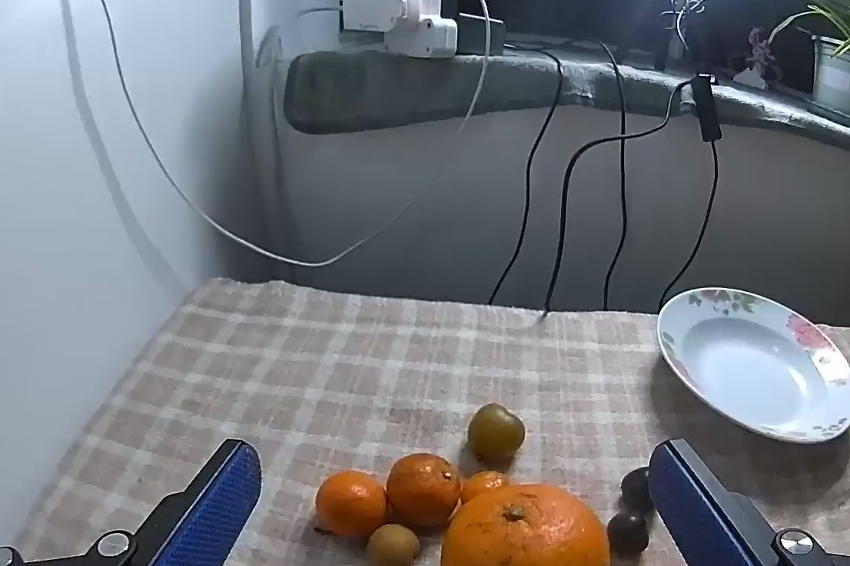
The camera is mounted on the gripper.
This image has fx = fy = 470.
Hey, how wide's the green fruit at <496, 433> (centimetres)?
about 3.2 centimetres

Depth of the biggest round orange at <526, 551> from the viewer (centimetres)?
about 16.3 centimetres

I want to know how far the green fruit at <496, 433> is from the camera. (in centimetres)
about 25.8 centimetres

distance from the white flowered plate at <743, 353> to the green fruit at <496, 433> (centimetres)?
about 23.2 centimetres

